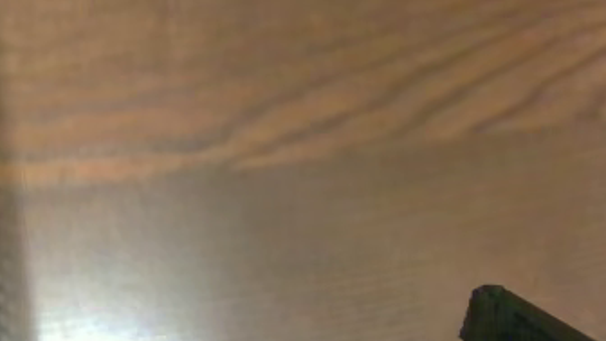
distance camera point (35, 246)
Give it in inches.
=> Depth: 13 inches.
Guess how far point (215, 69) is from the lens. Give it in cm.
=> Approximately 35 centimetres.
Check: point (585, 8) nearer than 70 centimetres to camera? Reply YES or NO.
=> YES.
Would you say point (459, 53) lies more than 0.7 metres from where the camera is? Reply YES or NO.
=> NO.
